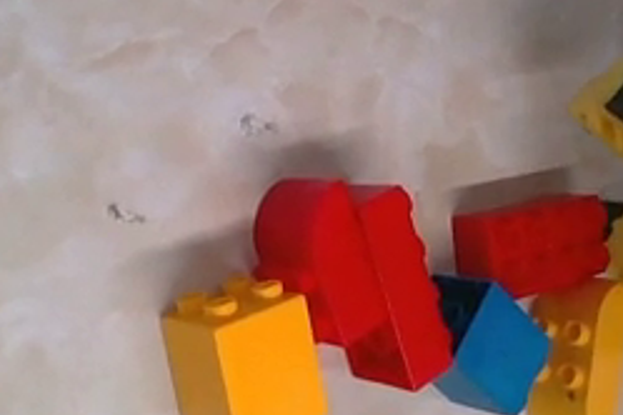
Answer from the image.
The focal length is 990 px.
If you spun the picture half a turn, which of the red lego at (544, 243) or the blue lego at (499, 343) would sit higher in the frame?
the blue lego
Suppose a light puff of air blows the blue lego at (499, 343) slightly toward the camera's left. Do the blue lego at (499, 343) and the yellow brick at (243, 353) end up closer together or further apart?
closer together
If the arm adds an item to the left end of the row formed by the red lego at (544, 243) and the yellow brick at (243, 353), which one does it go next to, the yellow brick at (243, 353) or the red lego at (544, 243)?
the yellow brick
